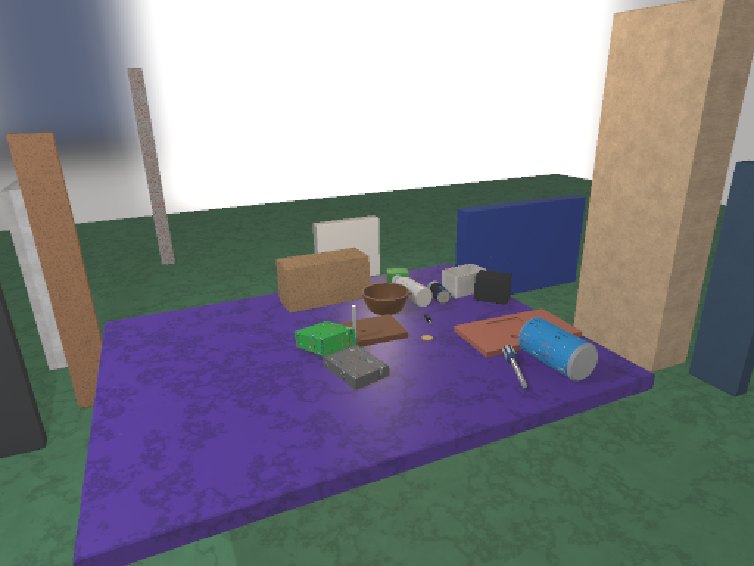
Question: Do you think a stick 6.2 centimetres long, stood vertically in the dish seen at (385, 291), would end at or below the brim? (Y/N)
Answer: N.

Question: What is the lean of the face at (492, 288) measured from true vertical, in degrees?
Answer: Roughly 0°.

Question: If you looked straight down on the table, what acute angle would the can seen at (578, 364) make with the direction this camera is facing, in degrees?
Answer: Roughly 26°.

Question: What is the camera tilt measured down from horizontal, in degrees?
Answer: Roughly 21°.

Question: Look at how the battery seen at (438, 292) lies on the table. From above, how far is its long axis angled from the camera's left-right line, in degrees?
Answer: Roughly 75°.

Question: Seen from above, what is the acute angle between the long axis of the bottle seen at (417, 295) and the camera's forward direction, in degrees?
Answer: Roughly 27°.

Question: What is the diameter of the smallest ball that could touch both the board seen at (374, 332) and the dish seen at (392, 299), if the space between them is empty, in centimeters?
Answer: Roughly 1.2 centimetres.

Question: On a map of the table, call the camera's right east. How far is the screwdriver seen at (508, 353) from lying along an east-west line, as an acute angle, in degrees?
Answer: Roughly 89°.

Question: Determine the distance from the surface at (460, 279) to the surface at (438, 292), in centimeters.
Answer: Roughly 6.6 centimetres.

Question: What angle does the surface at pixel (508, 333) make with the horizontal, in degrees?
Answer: Roughly 0°.

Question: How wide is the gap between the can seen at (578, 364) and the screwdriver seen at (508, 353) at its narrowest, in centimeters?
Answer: Roughly 1.2 centimetres.

